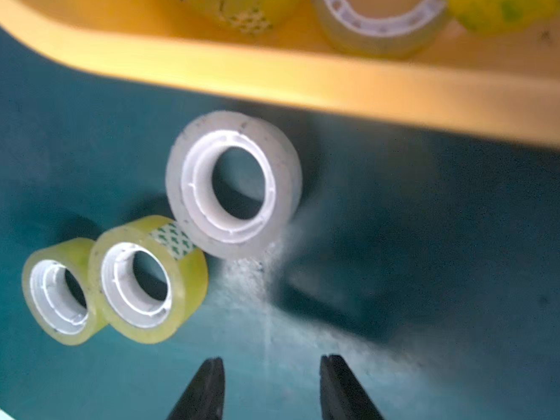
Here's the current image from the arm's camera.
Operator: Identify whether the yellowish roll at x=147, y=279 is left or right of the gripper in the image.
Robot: Left.
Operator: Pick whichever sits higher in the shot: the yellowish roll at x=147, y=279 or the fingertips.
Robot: The yellowish roll at x=147, y=279.
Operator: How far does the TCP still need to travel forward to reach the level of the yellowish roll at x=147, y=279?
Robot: Around 48 millimeters.
